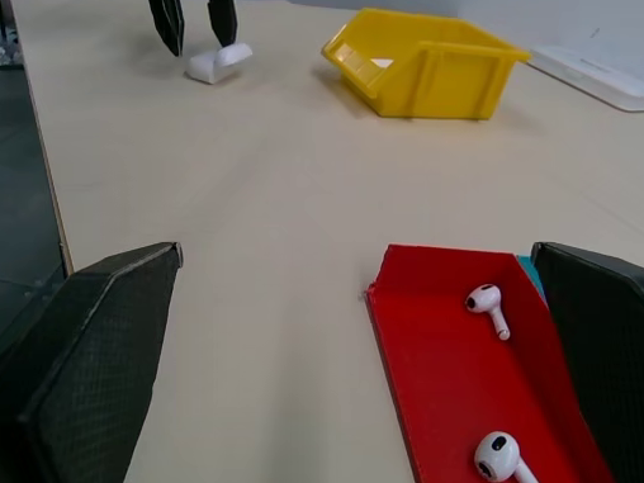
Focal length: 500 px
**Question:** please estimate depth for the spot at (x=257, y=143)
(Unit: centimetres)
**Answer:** 39.1

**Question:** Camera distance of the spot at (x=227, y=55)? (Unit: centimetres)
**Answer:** 46.1

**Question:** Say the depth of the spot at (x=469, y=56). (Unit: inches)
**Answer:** 18.4

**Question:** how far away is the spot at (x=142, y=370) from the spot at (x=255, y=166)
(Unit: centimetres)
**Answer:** 29.0

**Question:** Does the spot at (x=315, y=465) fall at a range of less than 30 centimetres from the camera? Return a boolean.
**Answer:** true

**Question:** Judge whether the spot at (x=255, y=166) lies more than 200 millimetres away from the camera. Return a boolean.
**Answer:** true

